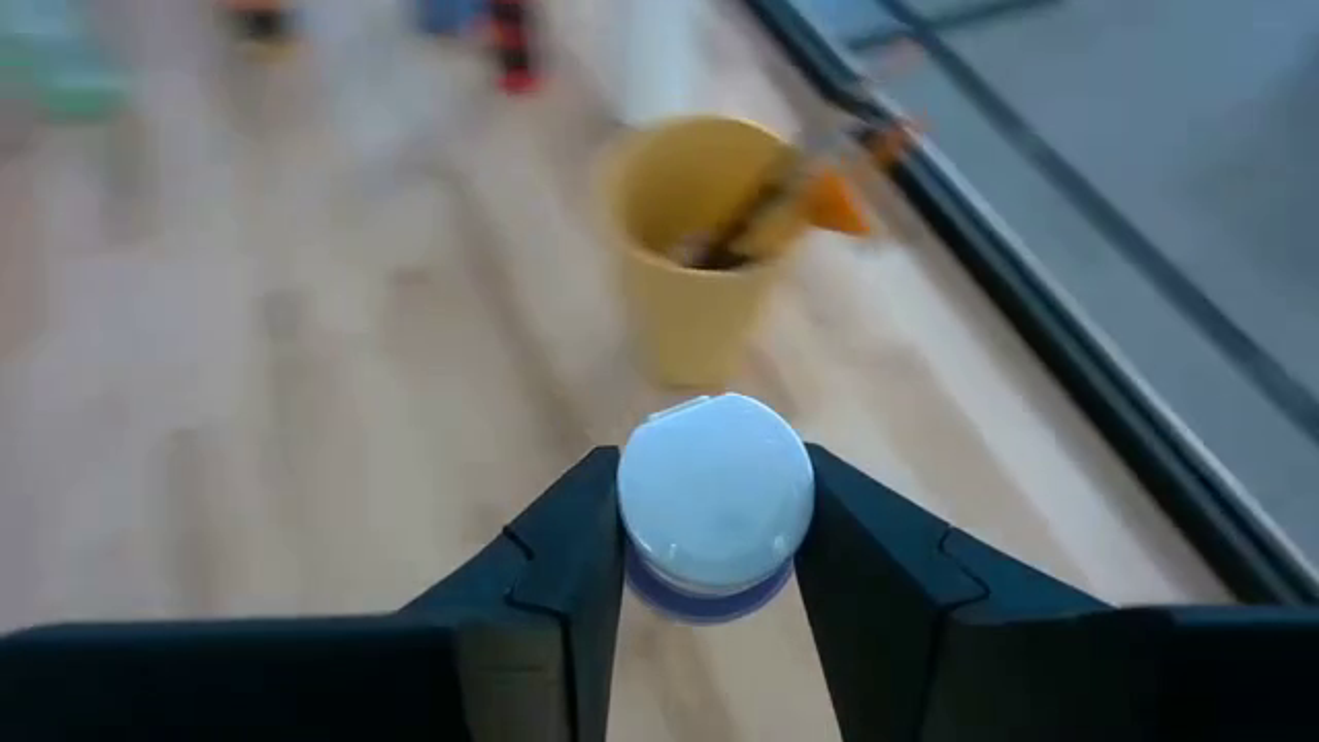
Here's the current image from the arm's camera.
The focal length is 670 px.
The true width of the white cap @ (716, 477) is 2.7 centimetres.
